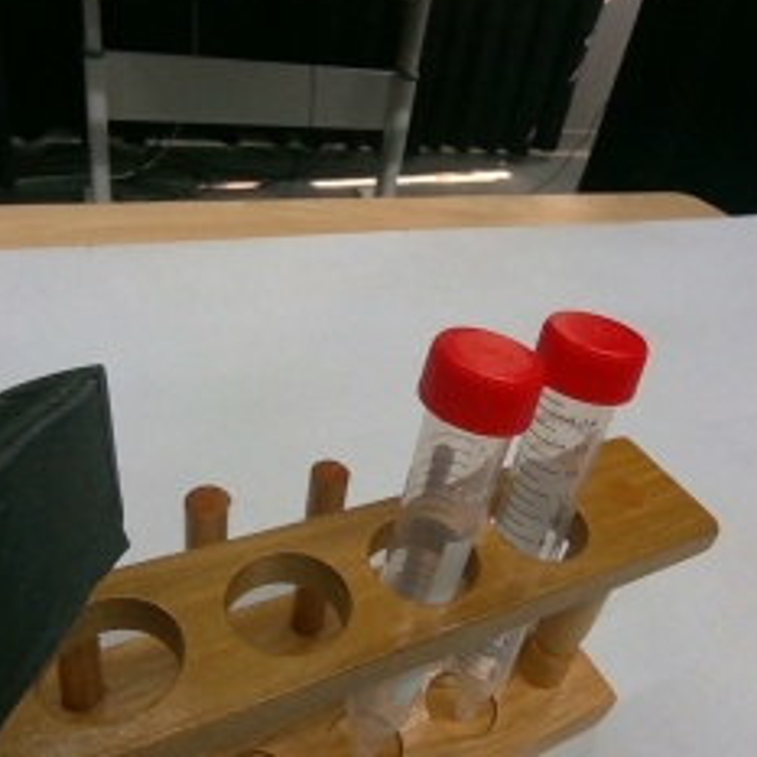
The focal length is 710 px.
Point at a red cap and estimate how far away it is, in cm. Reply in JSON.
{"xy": [485, 375], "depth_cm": 11.5}
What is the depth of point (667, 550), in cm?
16.0
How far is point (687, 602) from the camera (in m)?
0.259
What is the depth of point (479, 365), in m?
0.118
